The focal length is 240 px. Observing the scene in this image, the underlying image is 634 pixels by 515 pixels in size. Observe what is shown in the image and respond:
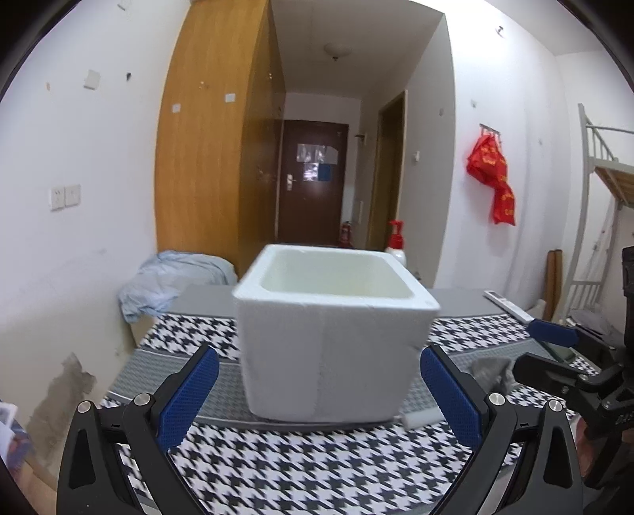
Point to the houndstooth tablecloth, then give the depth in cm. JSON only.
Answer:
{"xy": [277, 468], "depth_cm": 18.8}

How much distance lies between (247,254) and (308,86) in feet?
9.685

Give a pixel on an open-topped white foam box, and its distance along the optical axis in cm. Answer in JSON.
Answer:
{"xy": [329, 345], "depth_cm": 20.2}

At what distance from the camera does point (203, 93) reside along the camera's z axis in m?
1.043

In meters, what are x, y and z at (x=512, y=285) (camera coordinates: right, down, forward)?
(1.621, 0.080, 1.571)

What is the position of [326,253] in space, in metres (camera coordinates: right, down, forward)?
(0.010, -0.030, 0.338)

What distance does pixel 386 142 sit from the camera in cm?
248.7

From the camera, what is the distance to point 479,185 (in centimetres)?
126.7

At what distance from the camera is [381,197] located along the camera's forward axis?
2746mm

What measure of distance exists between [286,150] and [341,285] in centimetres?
373.4

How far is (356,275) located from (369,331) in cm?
15.6

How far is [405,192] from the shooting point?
195.0 cm

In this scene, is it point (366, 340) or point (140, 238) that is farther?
point (140, 238)

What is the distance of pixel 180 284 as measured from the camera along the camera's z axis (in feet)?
3.564

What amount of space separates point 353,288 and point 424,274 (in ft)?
4.772

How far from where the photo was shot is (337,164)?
142.13 inches

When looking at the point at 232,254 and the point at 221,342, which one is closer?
the point at 221,342

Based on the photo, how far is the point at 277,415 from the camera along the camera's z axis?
0.240 meters

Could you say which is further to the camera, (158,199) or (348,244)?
(348,244)
